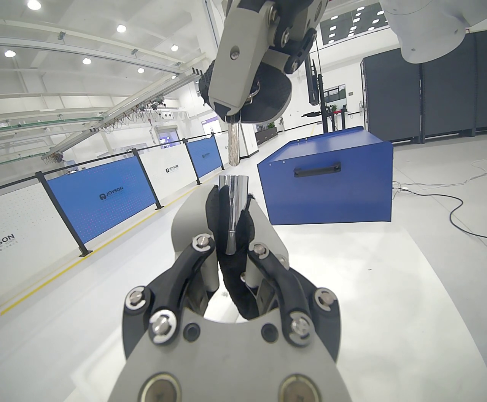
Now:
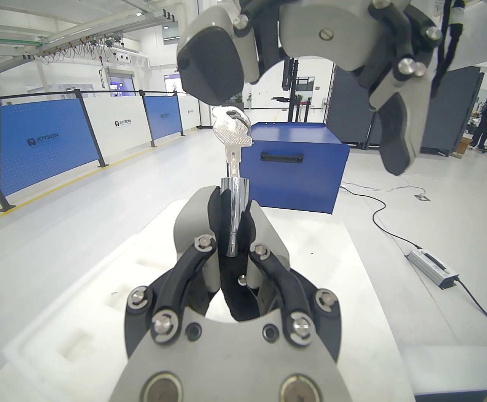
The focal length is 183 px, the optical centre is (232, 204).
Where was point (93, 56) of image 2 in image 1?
[143, 119]
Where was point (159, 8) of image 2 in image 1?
[189, 67]
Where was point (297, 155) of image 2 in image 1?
[333, 164]
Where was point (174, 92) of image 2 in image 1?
[211, 133]
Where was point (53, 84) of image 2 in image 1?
[116, 148]
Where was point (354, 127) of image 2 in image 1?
[403, 122]
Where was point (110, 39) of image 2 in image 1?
[155, 103]
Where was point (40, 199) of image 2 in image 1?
[111, 242]
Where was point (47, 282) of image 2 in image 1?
[118, 316]
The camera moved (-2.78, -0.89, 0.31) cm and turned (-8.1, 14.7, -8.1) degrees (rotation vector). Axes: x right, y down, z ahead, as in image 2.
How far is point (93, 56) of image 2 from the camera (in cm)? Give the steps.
In image 1: (143, 119)
Lens distortion: too large to triangulate
Depth by eye: about 471.6 cm
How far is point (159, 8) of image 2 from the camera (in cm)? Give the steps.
In image 1: (189, 67)
Lens distortion: too large to triangulate
Depth by eye: about 403.1 cm
